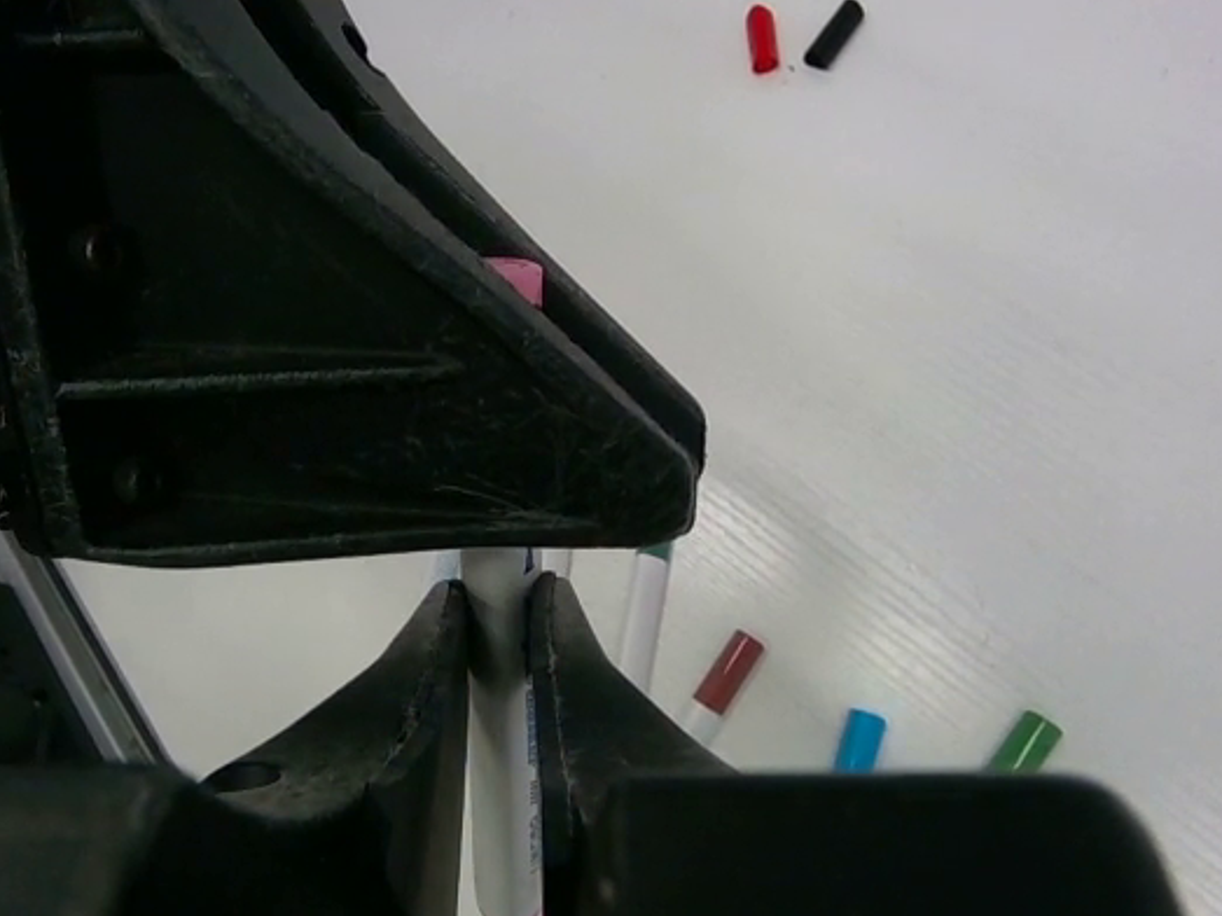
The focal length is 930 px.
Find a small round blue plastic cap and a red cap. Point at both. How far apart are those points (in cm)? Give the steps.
Small round blue plastic cap: pixel (863, 737), depth: about 30.4 cm
Red cap: pixel (744, 650), depth: about 33.0 cm
Gap across the image: about 4.2 cm
Depth gap = 33.0 - 30.4 = 2.6 cm
Total distance = sqrt(gap across the image^2 + depth gap^2) = sqrt(4.2^2 + 2.6^2) = 4.9 cm
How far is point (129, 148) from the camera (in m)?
0.108
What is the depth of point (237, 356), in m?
0.116
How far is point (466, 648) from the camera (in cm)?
10.9
